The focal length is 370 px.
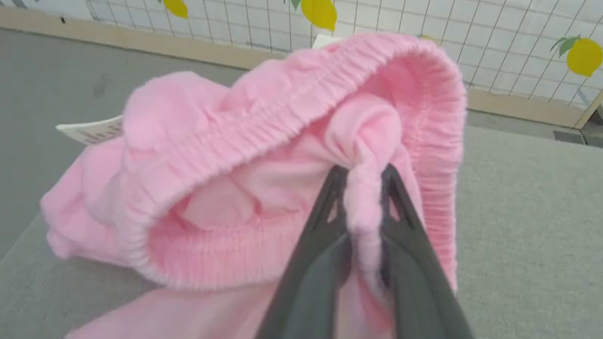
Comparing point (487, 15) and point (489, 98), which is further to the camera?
point (489, 98)

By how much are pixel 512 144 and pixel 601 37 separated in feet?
1.869

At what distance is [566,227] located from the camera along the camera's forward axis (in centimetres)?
27.7

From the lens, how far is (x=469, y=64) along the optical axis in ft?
2.597

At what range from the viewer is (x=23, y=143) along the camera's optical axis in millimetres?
846

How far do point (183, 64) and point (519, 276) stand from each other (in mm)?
915

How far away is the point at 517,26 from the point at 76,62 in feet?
3.490

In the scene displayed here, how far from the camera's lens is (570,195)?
300 millimetres

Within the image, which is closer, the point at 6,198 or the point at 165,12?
the point at 6,198

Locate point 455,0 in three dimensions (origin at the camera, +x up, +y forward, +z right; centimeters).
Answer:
(34.2, 69.7, 30.7)

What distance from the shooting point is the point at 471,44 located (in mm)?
757

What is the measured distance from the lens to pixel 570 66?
0.732 meters

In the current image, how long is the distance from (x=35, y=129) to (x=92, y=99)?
0.132 m

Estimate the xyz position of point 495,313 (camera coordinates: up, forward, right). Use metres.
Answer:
(-0.097, 0.237, 0.129)

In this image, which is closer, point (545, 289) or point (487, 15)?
point (545, 289)

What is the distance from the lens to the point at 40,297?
10.65 inches

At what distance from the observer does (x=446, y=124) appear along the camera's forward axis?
130 mm
